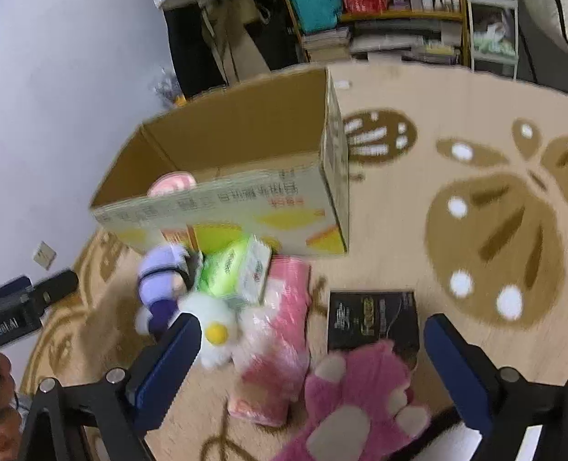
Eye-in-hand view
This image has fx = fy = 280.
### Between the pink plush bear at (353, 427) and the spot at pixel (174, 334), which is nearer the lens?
That's the spot at pixel (174, 334).

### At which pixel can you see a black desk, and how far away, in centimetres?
I don't see a black desk.

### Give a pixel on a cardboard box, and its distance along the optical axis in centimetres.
(222, 207), 20 centimeters

